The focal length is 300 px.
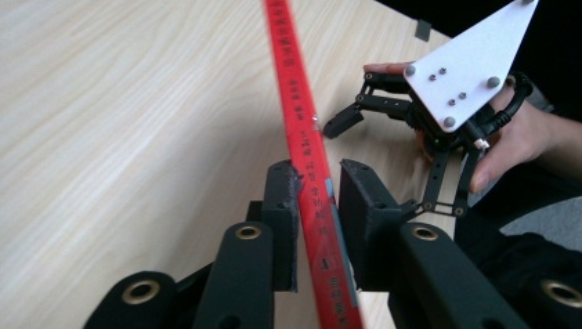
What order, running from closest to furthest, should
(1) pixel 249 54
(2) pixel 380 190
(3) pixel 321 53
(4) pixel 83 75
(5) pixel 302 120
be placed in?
(2) pixel 380 190, (5) pixel 302 120, (4) pixel 83 75, (1) pixel 249 54, (3) pixel 321 53

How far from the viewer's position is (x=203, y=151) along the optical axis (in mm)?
267

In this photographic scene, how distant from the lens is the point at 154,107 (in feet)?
0.91

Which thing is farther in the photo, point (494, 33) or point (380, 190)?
point (494, 33)

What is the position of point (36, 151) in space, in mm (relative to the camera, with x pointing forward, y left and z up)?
(233, 199, 10)

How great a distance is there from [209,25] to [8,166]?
0.766 feet

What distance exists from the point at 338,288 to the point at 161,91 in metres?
0.27

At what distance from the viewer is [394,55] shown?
1.298 ft

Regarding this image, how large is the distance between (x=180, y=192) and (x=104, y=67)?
15.1cm

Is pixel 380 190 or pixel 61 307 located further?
pixel 61 307

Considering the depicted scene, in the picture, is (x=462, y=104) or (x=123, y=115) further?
(x=123, y=115)

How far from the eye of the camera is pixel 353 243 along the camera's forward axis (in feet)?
0.28

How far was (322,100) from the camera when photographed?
33.0cm

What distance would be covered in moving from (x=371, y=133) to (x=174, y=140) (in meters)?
0.20

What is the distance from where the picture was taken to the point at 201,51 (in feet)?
1.06

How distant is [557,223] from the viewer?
1169 mm

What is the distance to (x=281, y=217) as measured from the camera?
7.7 centimetres

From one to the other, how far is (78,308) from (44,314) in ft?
0.06

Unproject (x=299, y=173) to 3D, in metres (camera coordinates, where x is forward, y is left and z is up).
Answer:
(0.102, -0.003, -0.003)

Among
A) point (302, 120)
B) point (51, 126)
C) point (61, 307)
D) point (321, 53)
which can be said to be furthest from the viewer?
point (321, 53)

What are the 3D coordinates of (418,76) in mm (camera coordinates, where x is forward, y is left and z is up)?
(209, -89, 62)

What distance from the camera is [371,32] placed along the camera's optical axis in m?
0.41
